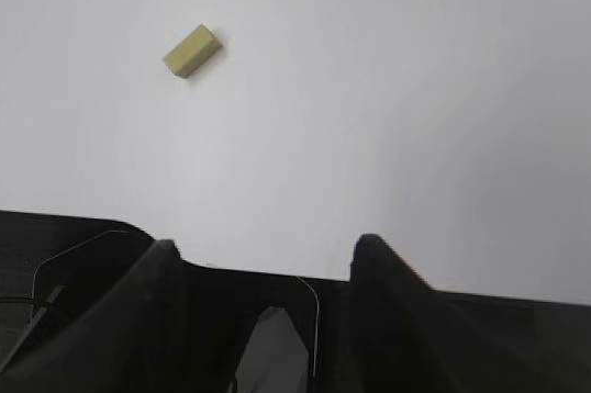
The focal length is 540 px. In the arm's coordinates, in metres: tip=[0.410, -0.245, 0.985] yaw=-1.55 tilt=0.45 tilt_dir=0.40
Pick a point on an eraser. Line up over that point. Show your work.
Eraser: pixel (191, 49)
Going straight down, the gripper lands at: (320, 205)
Offset right in the picture: about -0.070 m
Offset up in the picture: about 0.088 m
Picture right, in the arm's axes = (cos(yaw), sin(yaw)) = (cos(-1.55), sin(-1.55)) = (0.021, -1.000)
Picture up, in the arm's axes = (-sin(yaw), cos(yaw)) = (1.000, 0.021)
Move = offset right * picture right + offset up * picture up = -0.070 * (0.021, -1.000) + 0.088 * (1.000, 0.021) = (0.087, 0.072) m
Target = tip + move = (0.410, -0.245) + (0.087, 0.072) = (0.497, -0.173) m
Distance to move = sqrt(0.087^2 + 0.072^2) = 0.113 m
Already lined up (within 0.02 m)? 0.113 >= 0.02, so no
